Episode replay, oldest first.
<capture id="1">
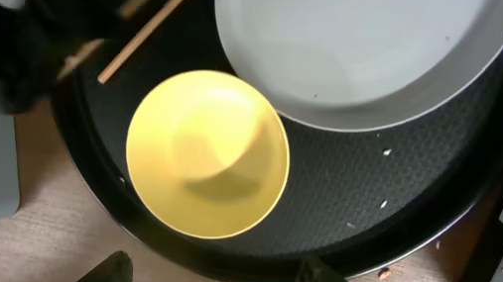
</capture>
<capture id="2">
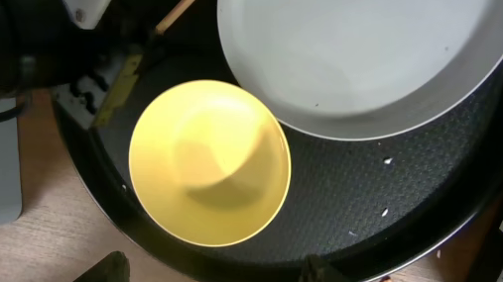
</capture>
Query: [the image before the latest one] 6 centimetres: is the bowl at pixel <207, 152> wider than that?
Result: yes
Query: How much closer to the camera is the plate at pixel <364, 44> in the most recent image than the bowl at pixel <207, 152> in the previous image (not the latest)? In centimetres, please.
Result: 4.5 centimetres
